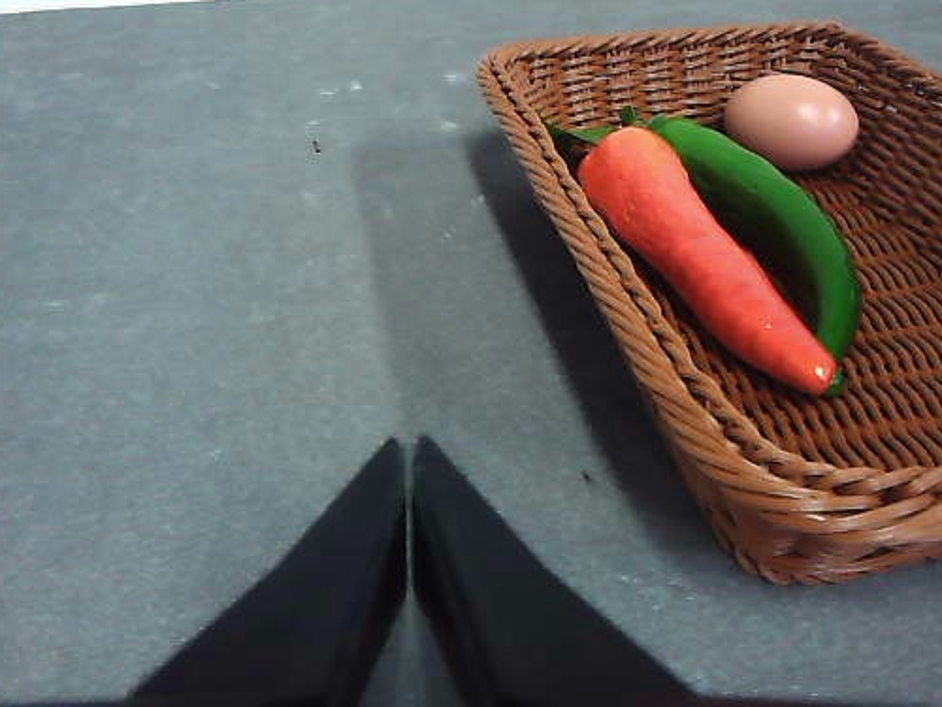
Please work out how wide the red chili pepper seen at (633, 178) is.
~2.8cm
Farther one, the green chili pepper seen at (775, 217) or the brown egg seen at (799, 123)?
The brown egg
